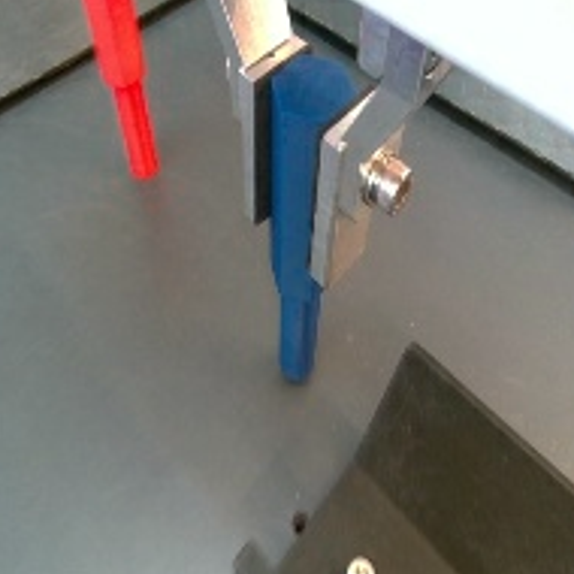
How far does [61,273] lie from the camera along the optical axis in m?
0.230

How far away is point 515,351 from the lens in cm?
21.0

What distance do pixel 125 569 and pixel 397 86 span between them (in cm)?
14.6

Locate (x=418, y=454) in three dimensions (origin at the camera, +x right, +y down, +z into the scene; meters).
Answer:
(0.046, 0.044, 0.163)

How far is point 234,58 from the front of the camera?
13.4 centimetres

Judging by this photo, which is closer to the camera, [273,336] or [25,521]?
[25,521]

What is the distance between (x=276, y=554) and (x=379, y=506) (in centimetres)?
3.9

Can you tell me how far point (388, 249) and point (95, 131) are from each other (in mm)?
183

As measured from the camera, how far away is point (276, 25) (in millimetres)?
138

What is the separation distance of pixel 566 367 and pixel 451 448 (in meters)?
0.083

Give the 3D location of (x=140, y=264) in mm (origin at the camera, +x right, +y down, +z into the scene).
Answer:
(-73, -8, 234)

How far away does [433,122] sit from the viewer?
0.961 feet

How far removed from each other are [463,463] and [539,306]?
3.81 inches

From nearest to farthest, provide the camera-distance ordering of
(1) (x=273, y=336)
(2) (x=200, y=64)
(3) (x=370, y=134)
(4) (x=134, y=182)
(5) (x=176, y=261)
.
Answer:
(3) (x=370, y=134) < (1) (x=273, y=336) < (5) (x=176, y=261) < (4) (x=134, y=182) < (2) (x=200, y=64)

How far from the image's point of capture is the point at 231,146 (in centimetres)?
28.0

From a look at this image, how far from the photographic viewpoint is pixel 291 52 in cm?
13.8

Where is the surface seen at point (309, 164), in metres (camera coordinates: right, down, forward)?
(0.006, -0.025, 0.131)

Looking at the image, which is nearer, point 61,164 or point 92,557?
point 92,557

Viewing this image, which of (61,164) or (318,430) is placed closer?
(318,430)

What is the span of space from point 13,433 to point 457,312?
0.197 metres

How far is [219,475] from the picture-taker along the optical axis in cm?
18.0

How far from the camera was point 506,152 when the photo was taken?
27.9 centimetres

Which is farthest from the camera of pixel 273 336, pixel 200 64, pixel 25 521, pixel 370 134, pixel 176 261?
pixel 200 64
